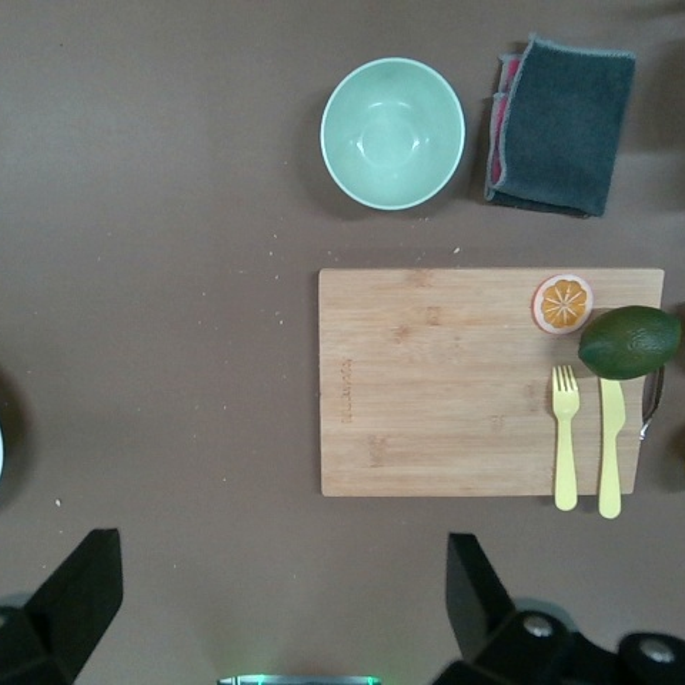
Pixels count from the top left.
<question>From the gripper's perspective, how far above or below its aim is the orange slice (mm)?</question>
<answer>up: 54 mm</answer>
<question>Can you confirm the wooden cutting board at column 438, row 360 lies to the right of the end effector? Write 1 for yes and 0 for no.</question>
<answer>1</answer>
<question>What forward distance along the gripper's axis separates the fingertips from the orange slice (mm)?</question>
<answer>367 mm</answer>
